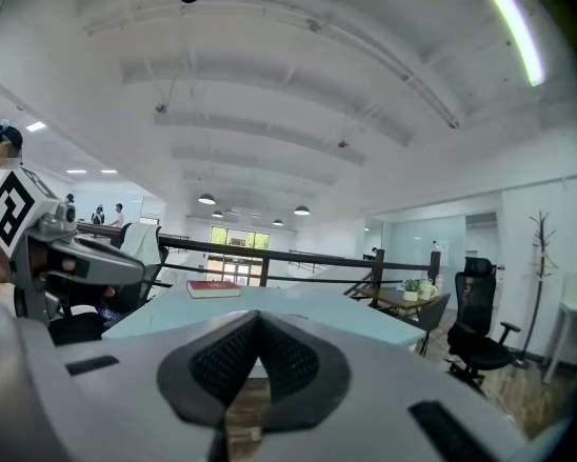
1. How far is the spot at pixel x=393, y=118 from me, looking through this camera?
around 269.6 centimetres
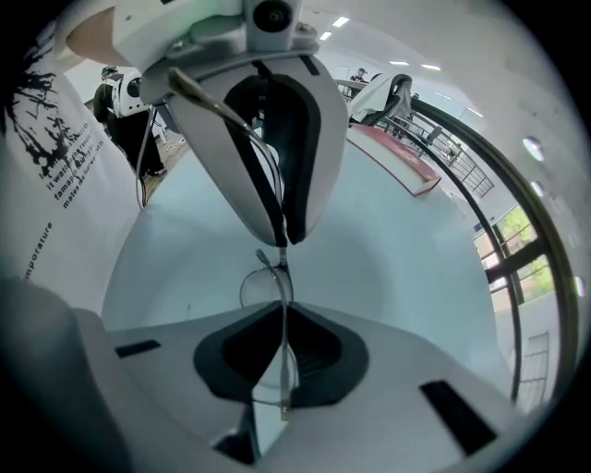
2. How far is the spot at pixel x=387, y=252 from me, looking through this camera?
around 17.8 centimetres
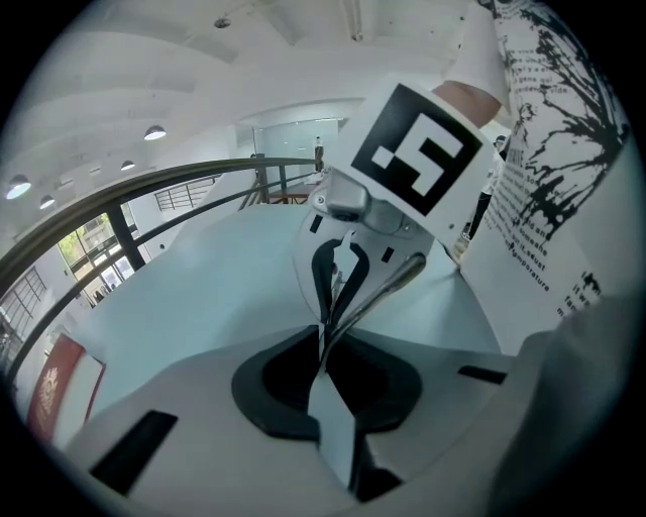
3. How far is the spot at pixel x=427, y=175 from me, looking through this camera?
around 7.9 centimetres
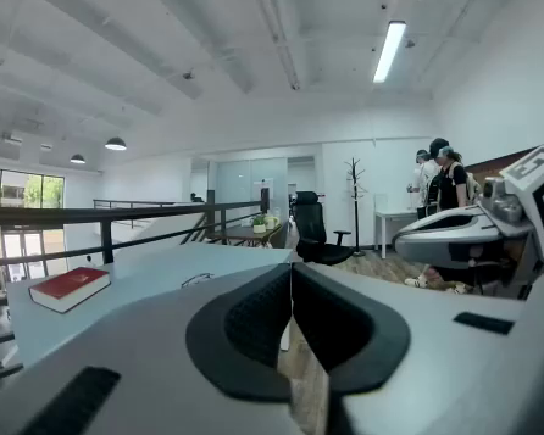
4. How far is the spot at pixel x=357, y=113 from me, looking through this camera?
around 324.2 centimetres
